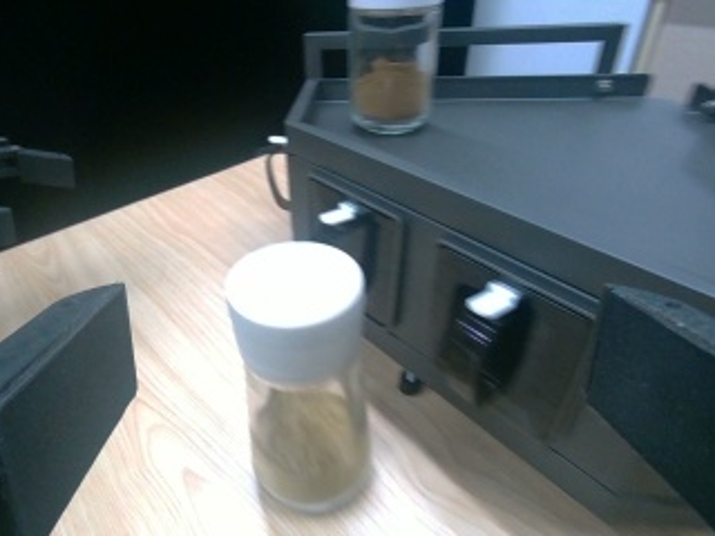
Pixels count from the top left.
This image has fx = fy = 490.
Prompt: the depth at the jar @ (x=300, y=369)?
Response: 21.7cm.

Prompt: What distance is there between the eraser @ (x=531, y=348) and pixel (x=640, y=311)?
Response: There isn't an eraser in this view.

